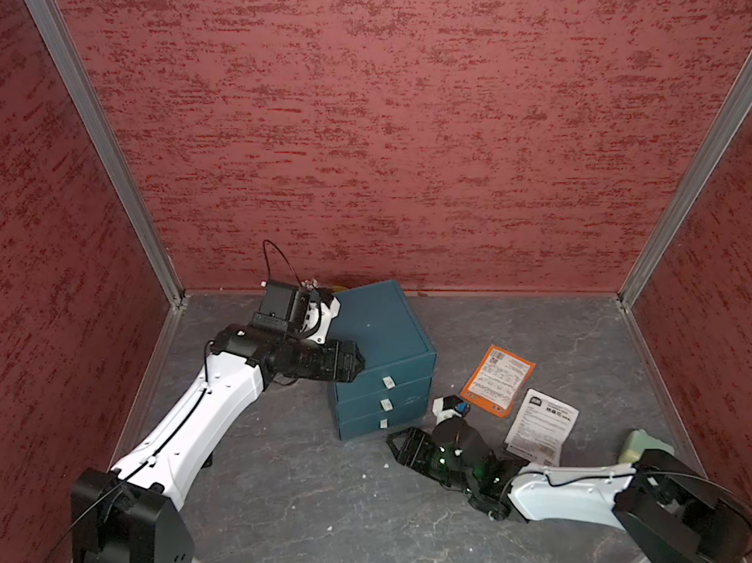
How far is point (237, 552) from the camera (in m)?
0.832
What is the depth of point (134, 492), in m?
0.442
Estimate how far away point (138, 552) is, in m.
0.427
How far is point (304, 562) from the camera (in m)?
0.822
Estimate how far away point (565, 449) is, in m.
0.962
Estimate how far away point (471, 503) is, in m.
0.690
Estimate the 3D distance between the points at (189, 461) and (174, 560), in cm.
9.2
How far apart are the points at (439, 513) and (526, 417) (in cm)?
28.0
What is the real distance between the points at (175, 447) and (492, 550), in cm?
60.8
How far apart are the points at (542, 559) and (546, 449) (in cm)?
21.3
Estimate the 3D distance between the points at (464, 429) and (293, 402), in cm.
45.9
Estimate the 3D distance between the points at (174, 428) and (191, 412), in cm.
2.4
